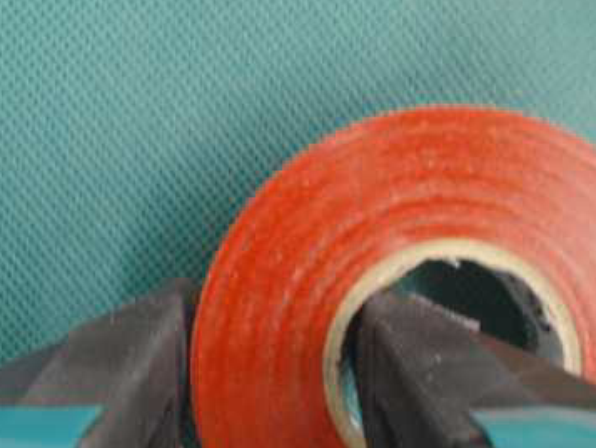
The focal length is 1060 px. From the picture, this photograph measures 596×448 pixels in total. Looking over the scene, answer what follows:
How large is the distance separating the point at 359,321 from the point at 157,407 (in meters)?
0.03

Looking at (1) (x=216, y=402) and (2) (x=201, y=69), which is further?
(2) (x=201, y=69)

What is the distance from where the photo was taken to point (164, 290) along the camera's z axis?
152mm

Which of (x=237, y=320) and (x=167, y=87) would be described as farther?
(x=167, y=87)

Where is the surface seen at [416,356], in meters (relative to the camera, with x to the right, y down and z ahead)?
(0.013, 0.015, 0.119)

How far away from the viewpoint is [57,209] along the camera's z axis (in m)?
0.16

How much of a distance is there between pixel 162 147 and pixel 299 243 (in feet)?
0.10

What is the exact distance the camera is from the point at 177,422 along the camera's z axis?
0.460 feet

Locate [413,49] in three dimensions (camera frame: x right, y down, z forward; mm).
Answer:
(18, -27, 168)

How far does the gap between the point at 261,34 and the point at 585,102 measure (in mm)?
52

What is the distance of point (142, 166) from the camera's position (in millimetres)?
162

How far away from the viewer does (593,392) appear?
0.11 meters

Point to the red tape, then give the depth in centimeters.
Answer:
(456, 171), 14.4 centimeters

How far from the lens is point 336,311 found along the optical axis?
5.63 inches

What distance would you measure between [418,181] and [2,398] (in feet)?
0.21

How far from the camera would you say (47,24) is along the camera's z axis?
0.16 meters

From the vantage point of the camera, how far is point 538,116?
0.17 metres
